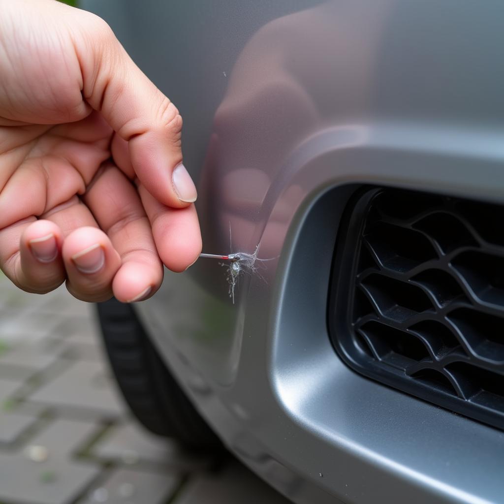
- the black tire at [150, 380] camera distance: 0.829 meters.
